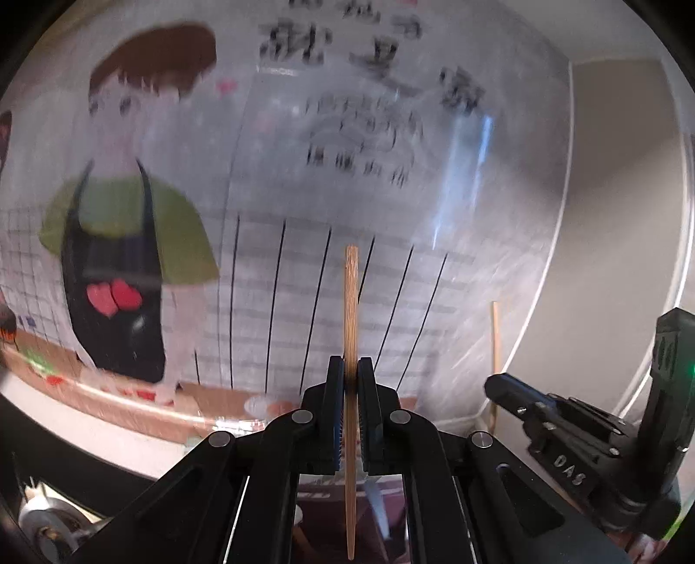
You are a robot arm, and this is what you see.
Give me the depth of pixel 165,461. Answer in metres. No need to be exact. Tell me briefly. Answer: 0.24m from the camera.
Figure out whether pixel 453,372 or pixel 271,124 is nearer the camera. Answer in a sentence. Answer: Pixel 271,124 is nearer the lens.
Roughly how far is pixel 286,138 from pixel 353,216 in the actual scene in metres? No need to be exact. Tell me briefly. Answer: About 0.09m.
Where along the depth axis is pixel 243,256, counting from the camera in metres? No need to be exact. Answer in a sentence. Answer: That's 0.22m.
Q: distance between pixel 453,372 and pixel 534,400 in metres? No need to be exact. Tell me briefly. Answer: roughly 0.21m
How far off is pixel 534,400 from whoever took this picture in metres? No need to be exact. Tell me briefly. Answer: Around 0.13m.
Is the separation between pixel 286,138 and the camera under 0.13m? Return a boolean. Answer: False
